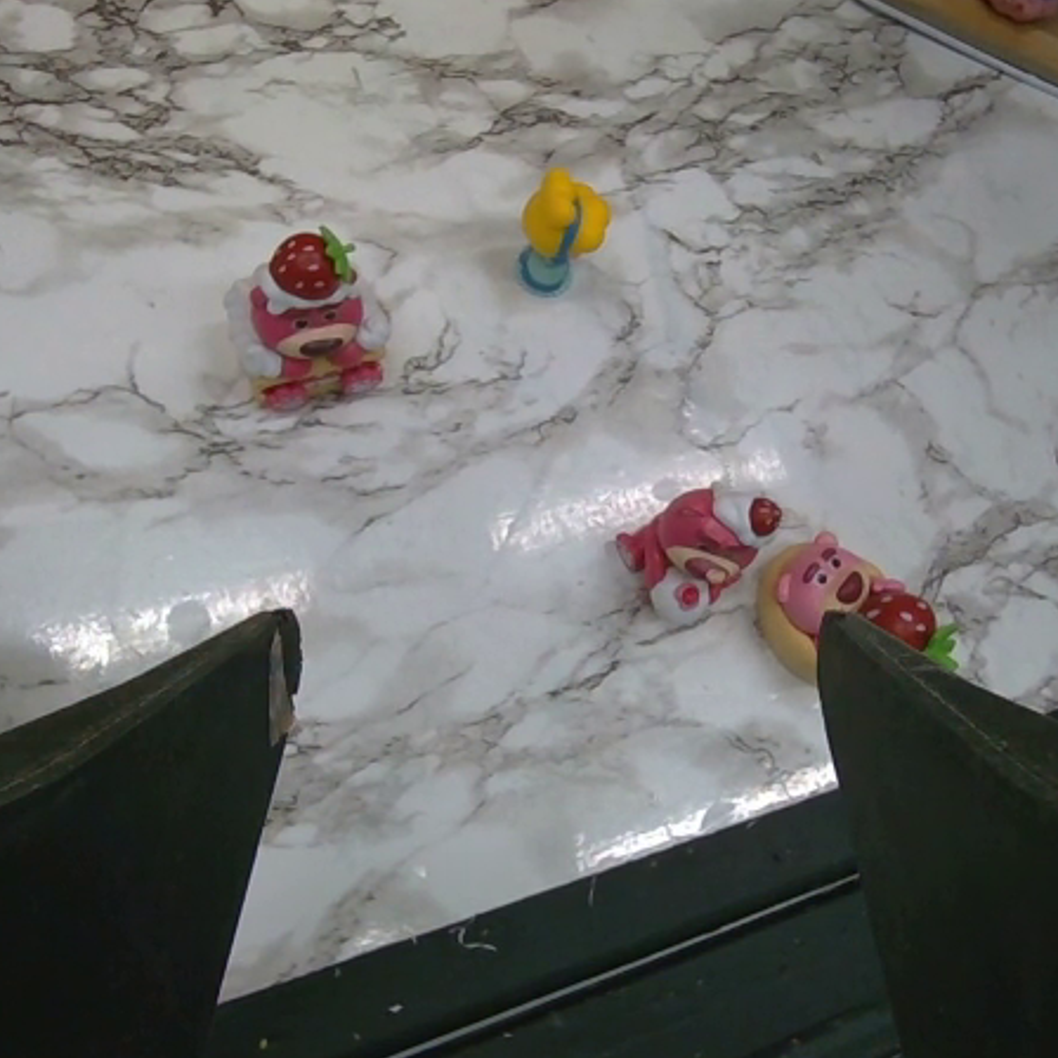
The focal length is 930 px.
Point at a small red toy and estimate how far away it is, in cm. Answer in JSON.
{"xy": [707, 537], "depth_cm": 32.2}
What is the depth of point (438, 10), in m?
0.399
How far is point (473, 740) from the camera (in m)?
0.336
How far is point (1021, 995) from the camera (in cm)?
7.9
